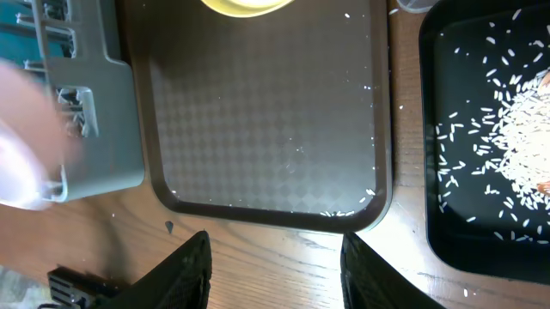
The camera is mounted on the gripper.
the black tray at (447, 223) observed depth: 0.226 m
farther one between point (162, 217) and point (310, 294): point (162, 217)
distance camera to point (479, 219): 0.215 m
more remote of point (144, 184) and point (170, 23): point (144, 184)
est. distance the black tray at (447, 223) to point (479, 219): 0.022 m
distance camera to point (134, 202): 0.422 m
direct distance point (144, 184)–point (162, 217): 0.055 m
